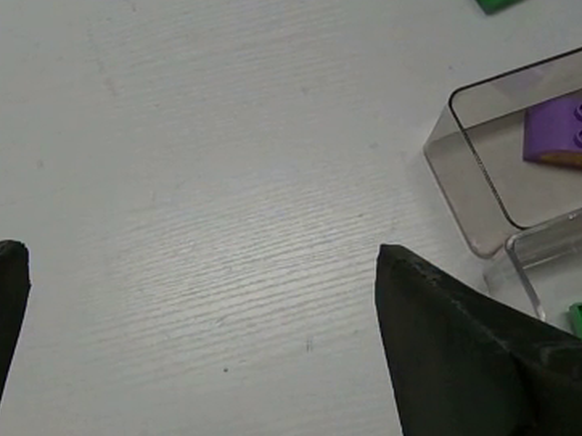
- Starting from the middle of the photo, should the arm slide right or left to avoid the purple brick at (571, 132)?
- Left
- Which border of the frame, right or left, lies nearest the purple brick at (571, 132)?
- Right
